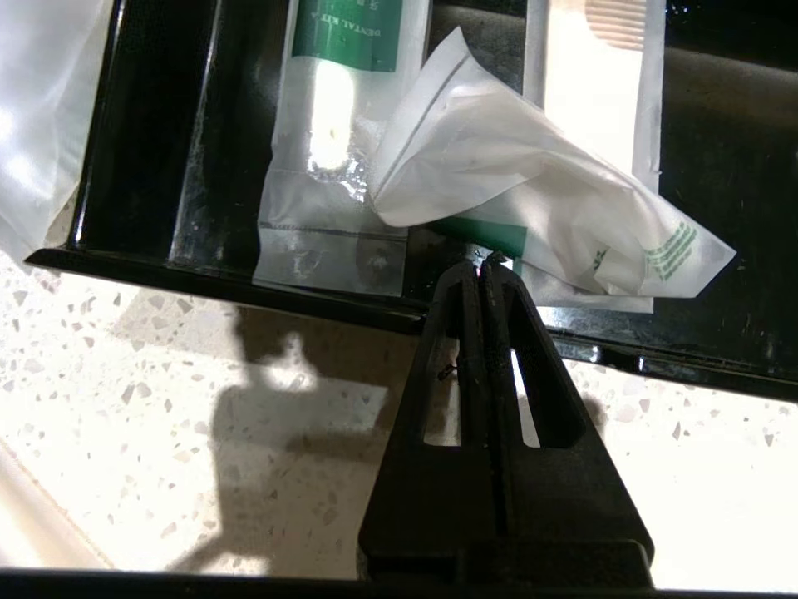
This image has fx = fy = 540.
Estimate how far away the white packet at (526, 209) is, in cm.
13.2
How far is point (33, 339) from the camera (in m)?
0.16
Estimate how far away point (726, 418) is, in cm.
16.1
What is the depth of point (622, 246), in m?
0.13
